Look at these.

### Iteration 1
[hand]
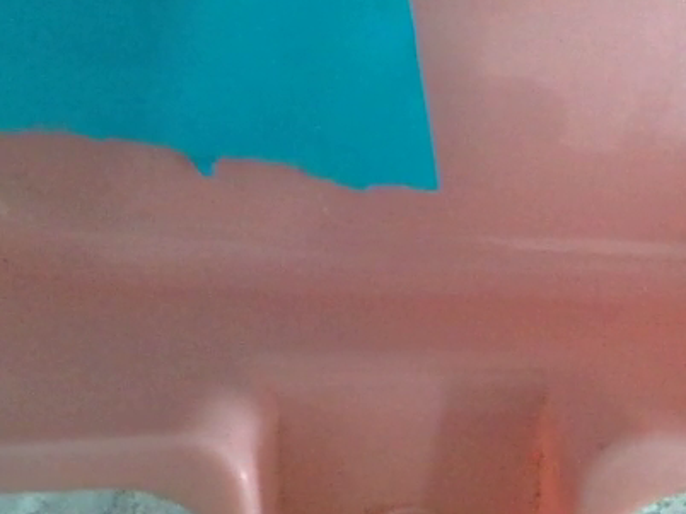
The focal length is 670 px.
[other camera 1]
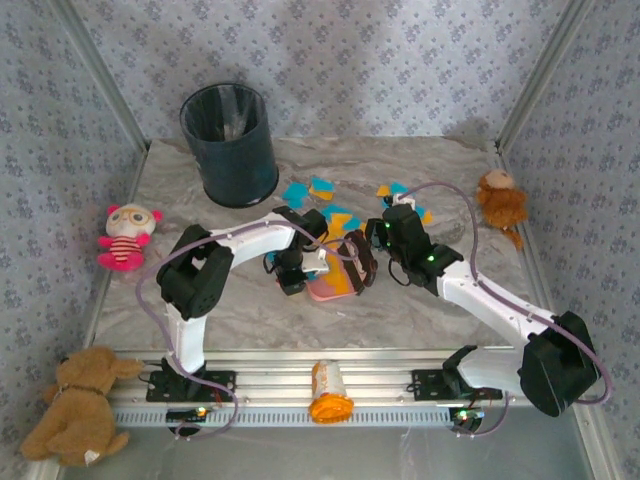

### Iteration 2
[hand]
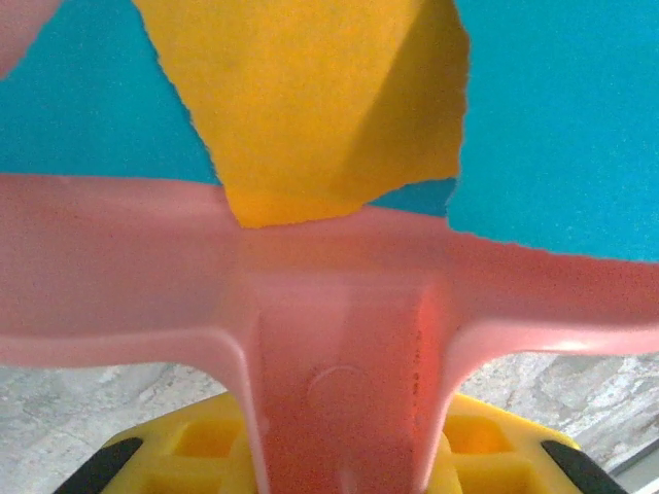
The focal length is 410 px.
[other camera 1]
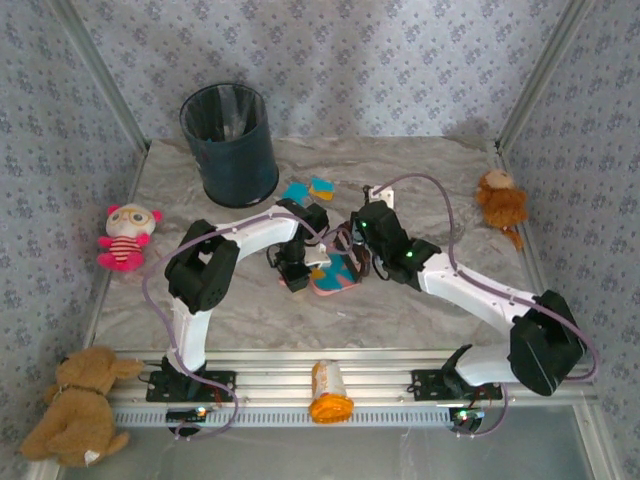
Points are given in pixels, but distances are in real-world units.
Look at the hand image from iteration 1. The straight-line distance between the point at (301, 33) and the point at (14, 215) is 3.8 cm.
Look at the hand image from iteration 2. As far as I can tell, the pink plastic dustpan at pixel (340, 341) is 5.6 cm from the camera.
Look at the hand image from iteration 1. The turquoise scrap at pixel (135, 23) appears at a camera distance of 7.0 cm.
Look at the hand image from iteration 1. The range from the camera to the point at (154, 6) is 6.9 cm.
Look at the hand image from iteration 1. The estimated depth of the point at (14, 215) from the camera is 7.7 cm.
